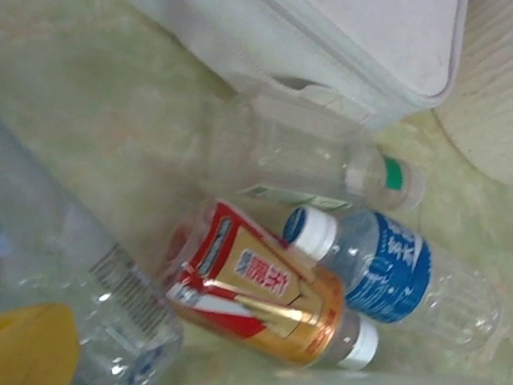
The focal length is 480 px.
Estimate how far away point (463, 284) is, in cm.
32.0
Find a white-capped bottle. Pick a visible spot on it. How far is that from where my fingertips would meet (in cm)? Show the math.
Where the fingertips would meet: at (312, 299), depth ~ 9.5 cm
White-capped bottle: at (278, 149), depth ~ 27.2 cm
Ahead = object depth - fingertip depth = 27.2 - 9.5 = 17.7 cm
Right of the fingertips ~ -1.7 cm
Down from the fingertips ~ -3.0 cm
Straight-line distance = sqrt(ahead**2 + right**2 + down**2) = sqrt(17.7**2 + (-1.7)**2 + (-3.0)**2) = 18.0 cm
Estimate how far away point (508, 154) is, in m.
0.438
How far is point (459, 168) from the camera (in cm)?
46.1
